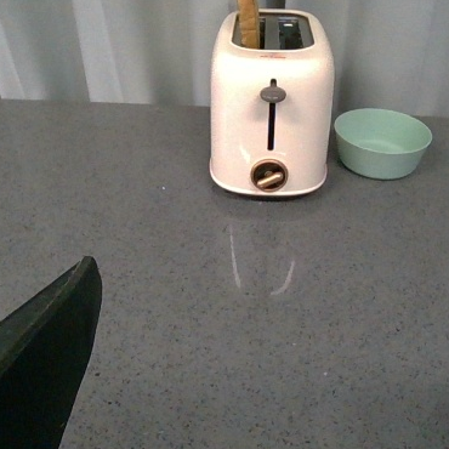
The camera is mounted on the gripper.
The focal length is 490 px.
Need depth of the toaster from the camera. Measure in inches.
17.8
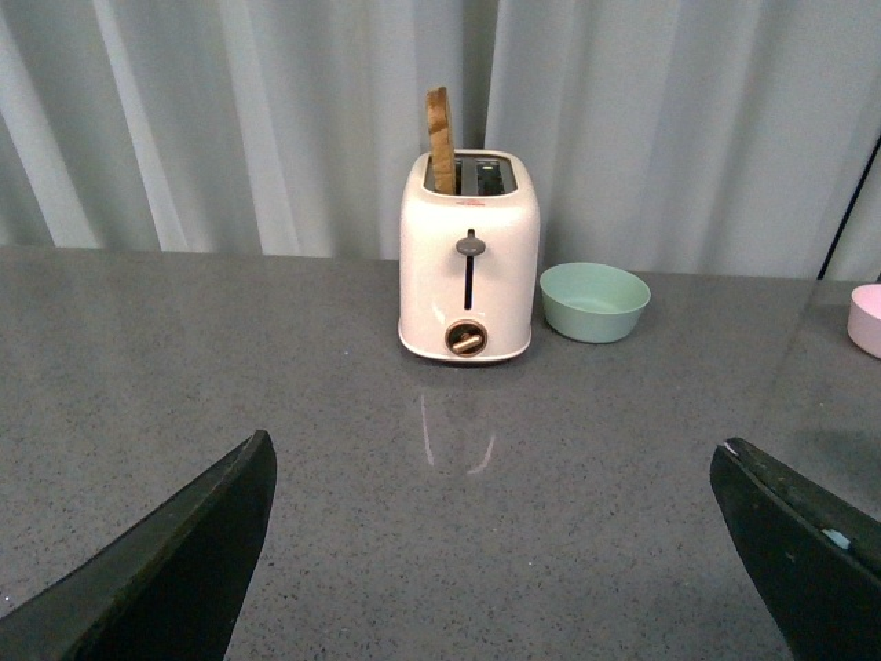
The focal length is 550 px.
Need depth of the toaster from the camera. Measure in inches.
17.6
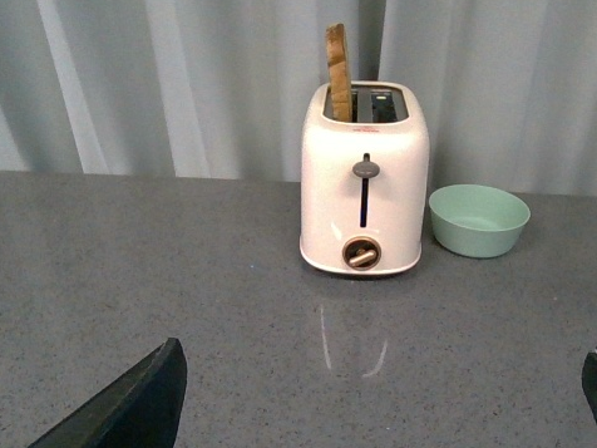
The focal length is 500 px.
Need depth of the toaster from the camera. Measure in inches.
17.7
